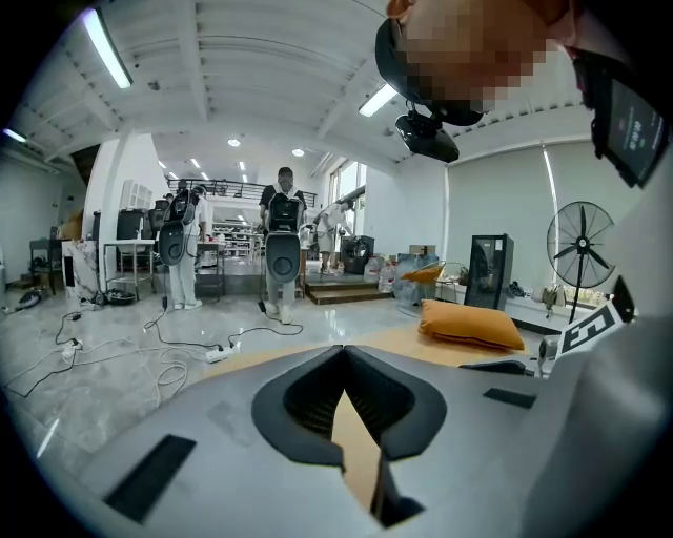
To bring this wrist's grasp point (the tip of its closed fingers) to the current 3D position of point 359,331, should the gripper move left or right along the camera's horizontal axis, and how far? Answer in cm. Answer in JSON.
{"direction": "right", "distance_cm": 17.2}

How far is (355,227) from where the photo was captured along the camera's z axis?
5.004 metres

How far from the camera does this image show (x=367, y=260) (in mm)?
3177

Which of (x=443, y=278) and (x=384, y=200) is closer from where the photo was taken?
(x=443, y=278)

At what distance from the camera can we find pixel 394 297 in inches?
101.58

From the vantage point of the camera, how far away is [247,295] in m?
2.044

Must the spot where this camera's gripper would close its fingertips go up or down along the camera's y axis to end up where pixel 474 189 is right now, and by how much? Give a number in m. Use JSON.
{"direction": "up", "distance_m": 1.301}

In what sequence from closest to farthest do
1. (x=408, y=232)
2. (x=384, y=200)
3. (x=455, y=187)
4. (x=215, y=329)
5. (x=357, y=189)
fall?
(x=215, y=329) → (x=455, y=187) → (x=408, y=232) → (x=384, y=200) → (x=357, y=189)

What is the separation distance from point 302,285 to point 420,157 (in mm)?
3187

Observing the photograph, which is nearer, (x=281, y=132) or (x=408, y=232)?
(x=281, y=132)

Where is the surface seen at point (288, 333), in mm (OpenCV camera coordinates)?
(-431, 555, 1252)

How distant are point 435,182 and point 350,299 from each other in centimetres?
247.0

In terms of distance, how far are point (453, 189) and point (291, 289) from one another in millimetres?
2976

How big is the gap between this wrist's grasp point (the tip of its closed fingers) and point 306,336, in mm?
1285

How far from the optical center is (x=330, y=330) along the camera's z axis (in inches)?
54.82

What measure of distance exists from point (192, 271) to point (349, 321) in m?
1.781

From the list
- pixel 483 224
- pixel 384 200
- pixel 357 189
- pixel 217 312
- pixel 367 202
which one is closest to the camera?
pixel 217 312

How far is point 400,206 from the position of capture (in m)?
3.065

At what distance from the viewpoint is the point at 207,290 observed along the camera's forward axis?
176.1cm

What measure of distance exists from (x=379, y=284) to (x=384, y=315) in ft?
2.960

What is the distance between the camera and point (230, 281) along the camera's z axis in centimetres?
199.6

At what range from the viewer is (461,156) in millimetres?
1870

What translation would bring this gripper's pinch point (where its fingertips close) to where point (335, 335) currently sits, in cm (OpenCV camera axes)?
(-4.0, 53.1, 119.7)

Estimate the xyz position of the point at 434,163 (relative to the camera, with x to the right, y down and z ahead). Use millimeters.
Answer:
(1690, -1869, 2276)

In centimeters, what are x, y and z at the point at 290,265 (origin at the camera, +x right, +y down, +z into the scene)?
(-44.3, -2.6, 140.0)

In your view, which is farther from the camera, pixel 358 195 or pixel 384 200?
pixel 358 195

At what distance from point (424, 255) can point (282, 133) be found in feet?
9.352
